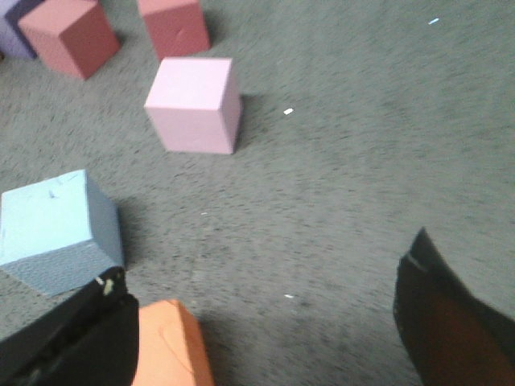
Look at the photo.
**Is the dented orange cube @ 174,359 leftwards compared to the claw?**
Yes

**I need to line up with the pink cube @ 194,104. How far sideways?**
Left by 0.054 meters

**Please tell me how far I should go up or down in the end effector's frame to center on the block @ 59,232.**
Down by 0.053 meters

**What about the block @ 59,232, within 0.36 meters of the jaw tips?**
Yes

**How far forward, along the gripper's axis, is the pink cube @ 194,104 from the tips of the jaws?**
0.225 meters

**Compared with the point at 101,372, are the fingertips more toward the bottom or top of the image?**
Top

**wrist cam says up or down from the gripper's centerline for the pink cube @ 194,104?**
Up

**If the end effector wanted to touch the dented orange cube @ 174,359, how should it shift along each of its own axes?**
Left by 0.047 meters, down by 0.093 meters, forward by 0.069 meters

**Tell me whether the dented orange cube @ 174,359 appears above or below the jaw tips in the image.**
Below

